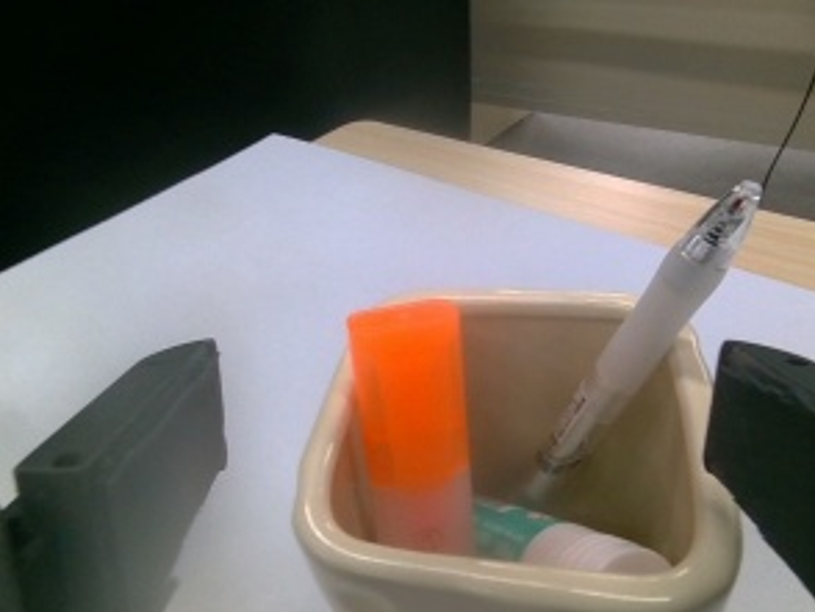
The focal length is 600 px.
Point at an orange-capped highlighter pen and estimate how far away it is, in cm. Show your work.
Position in the image: (403, 336)
Edge pixels: (362, 432), (467, 424)
Size in the image = √((467 - 362)² + (432 - 424)²) = 105 px
Actual size ≈ 2.4 cm
Depth = focal length · actual size / size in the image = 600 · 2.4 / 105 = 13.7 cm
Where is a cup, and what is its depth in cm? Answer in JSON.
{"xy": [428, 607], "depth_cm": 10.2}
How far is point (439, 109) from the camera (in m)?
1.256
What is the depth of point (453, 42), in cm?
122.2
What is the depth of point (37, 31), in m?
0.680
